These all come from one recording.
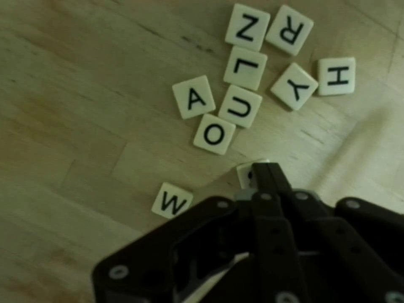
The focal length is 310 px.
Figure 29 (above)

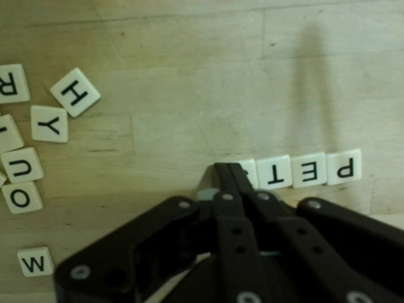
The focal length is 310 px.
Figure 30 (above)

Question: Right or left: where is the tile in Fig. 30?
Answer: Left

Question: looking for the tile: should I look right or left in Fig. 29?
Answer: Right

